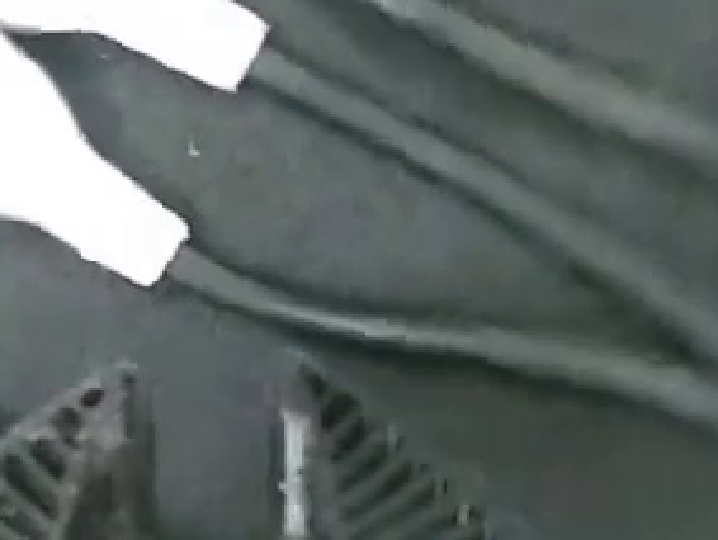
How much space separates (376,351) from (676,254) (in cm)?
4.0

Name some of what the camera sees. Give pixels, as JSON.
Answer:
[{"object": "black cord", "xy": [447, 351]}]

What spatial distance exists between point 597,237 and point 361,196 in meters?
0.03

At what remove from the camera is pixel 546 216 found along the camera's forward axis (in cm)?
15.0

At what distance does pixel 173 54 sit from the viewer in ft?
0.46

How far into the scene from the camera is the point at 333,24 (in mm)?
147

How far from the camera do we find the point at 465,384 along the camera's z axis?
0.15m

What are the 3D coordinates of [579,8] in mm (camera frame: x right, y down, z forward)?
(28, -33, 150)

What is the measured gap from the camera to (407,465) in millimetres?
110

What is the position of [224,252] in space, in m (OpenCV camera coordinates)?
(-0.017, -0.002, 0.147)

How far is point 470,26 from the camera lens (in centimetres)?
14.6

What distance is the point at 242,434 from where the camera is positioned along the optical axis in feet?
0.49

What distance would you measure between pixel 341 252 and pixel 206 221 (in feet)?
0.06

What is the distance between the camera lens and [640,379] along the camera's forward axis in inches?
6.03

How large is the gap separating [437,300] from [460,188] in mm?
15
